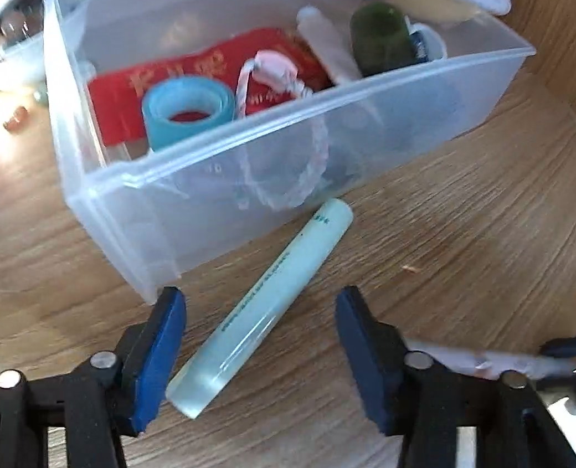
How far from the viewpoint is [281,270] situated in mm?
132

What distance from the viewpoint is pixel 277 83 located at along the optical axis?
15.0 cm

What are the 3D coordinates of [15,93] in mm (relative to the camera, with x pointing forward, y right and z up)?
(172, -196, 99)

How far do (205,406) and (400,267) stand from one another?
0.339 feet

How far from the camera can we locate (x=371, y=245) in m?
0.16

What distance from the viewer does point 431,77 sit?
4.34 inches

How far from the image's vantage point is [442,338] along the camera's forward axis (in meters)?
0.14

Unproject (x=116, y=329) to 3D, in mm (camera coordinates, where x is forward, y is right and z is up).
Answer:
(122, -68, -40)

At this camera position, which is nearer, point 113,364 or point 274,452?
point 113,364

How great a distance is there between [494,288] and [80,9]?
27.5cm

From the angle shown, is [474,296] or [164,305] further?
[474,296]

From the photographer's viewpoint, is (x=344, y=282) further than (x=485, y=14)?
No

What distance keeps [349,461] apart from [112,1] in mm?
258

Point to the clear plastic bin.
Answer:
(206, 183)

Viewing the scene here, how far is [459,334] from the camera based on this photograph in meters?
0.14

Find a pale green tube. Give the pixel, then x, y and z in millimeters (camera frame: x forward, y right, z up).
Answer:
(306, 244), at (139, 8, -4)

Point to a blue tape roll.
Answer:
[187, 117]

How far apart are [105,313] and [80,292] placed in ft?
0.05

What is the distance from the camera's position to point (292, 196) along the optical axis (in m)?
0.13

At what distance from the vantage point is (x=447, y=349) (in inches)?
5.30
